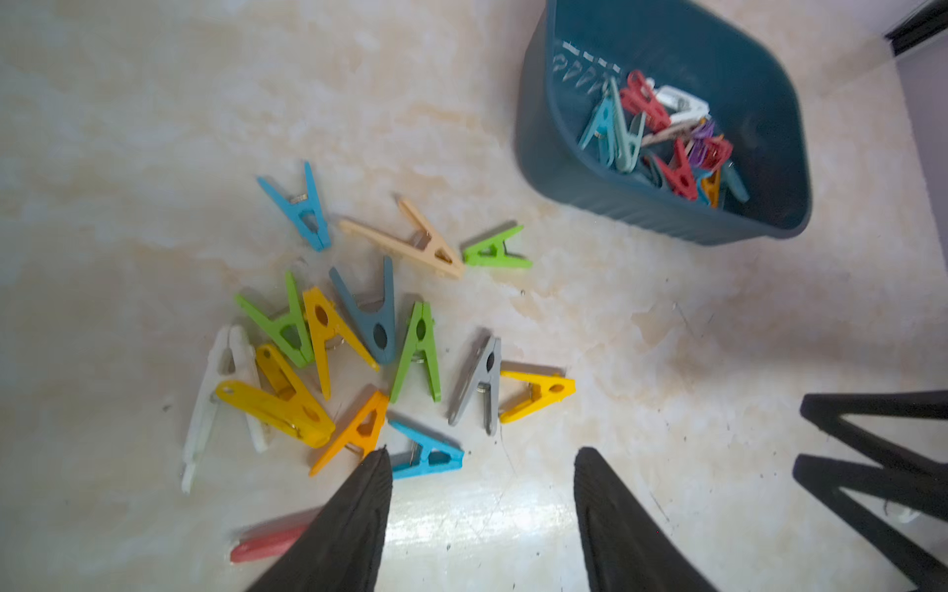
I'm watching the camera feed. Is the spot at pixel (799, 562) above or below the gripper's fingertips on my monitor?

Below

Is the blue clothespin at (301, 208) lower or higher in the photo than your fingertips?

Higher

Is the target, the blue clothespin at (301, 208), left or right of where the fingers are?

Left

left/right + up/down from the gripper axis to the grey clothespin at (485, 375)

Right by 6 mm, down by 54 mm

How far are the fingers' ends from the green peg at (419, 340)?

111 mm

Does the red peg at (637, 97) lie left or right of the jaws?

Right

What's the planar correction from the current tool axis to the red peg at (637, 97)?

Right by 141 mm, up by 95 mm

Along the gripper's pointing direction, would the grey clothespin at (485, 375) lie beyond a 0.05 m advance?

Yes

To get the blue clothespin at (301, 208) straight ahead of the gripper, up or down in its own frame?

Up

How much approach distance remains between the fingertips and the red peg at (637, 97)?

265 mm

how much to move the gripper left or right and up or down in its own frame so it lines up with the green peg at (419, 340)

Left by 33 mm, down by 29 mm

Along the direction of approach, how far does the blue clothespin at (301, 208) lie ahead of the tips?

124 mm

